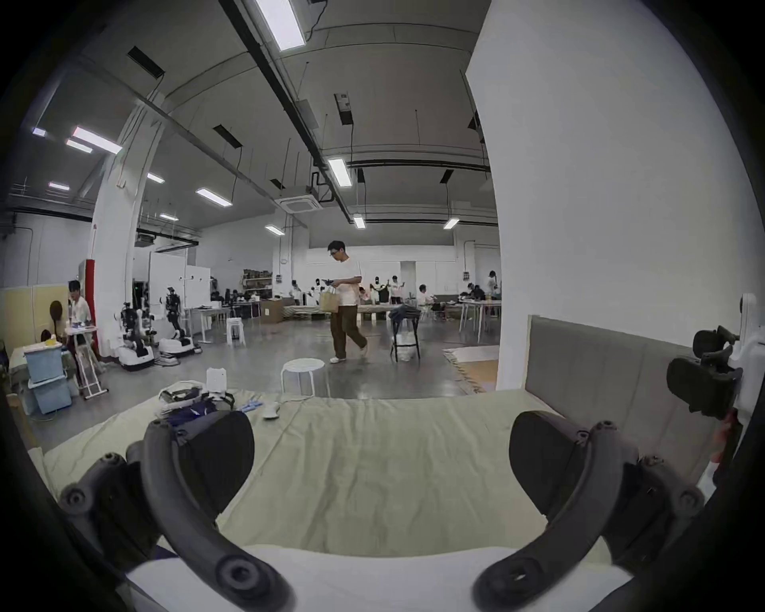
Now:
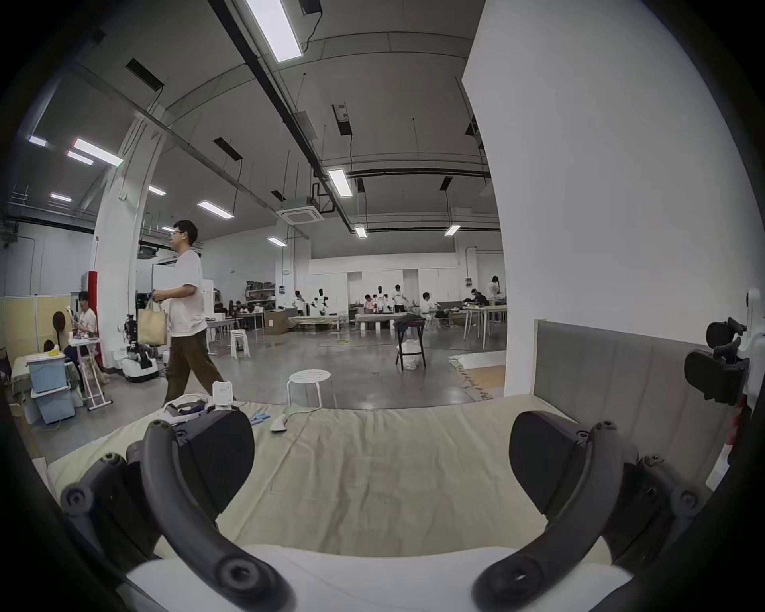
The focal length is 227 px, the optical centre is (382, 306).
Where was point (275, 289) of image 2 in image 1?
[272, 277]
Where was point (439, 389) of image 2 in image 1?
[432, 381]
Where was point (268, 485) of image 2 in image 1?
[259, 471]
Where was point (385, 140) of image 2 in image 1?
[386, 131]
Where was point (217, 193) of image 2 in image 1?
[216, 181]
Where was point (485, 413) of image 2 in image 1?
[476, 406]
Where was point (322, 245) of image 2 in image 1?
[321, 234]
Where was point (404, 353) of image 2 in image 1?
[399, 344]
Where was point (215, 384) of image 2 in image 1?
[209, 371]
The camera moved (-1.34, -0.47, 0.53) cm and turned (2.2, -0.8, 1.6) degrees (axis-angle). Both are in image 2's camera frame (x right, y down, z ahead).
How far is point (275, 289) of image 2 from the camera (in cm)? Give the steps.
Same point in image 1: (272, 277)
Lens distortion: too large to triangulate
Estimated depth ~ 830.3 cm
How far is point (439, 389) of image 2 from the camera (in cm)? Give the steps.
Same point in image 1: (432, 381)
Lens distortion: small
With the camera's turn undone = (432, 381) rotated by (-2.2, 0.8, -1.6) degrees = (438, 390)
Disparity in x = 438 - 439 = -1 px, too small to triangulate
Estimated depth ~ 237.9 cm
